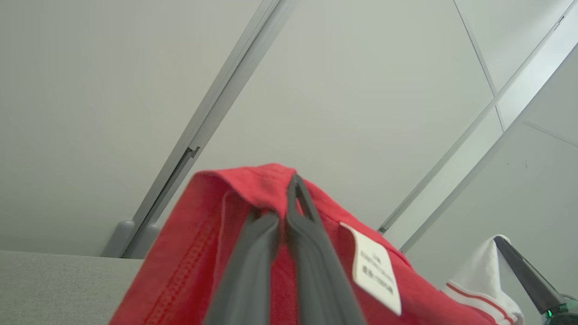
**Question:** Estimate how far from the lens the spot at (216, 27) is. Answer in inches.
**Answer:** Around 21.6 inches.

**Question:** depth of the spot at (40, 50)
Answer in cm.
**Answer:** Around 43.2 centimeters.

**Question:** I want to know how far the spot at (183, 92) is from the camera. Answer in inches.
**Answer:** Around 22.7 inches.

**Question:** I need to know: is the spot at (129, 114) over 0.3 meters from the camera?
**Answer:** Yep.

